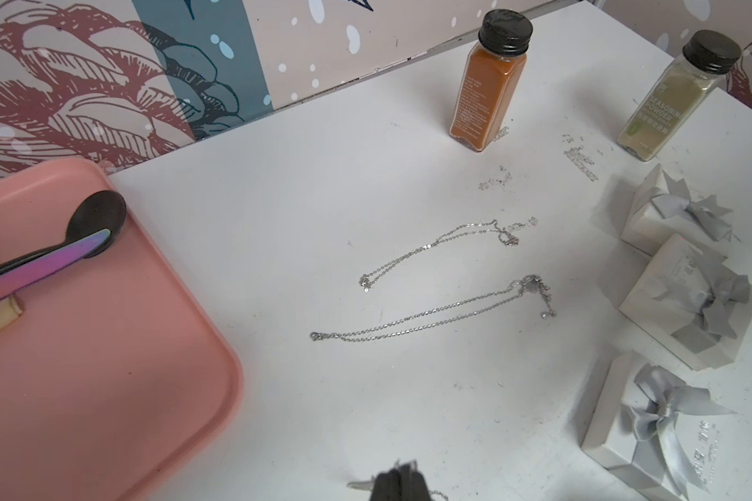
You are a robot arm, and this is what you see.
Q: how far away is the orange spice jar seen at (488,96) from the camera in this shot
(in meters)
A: It's 0.327m away.
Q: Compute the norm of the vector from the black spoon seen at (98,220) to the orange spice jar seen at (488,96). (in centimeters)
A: Roughly 33.3cm.
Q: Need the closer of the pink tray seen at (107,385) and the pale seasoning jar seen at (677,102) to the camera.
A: The pink tray, I think.
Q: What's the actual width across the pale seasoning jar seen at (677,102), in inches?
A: About 1.7in, judging by the image.
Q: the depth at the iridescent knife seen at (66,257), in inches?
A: That's 10.3in.
